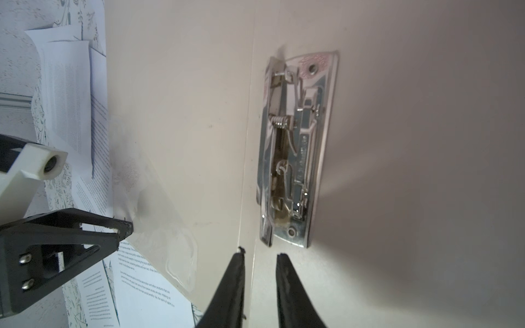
Width of the metal clip seen at <299, 80> please. Round it. Reply in plain English.
The metal clip seen at <299, 80> is roughly 0.04 meters across.
Ranking the sheet seen at <66, 55> and the metal clip seen at <299, 80> by distance from the camera, which comes out farther? Reply in plain English.
Between the sheet seen at <66, 55> and the metal clip seen at <299, 80>, the greater distance from the camera belongs to the sheet.
how far is the metal clip seen at <299, 80> from the sheet seen at <66, 55> in real life
Round it. Reply in plain English.
The vector from the sheet seen at <66, 55> to the metal clip seen at <299, 80> has a length of 0.46 meters.
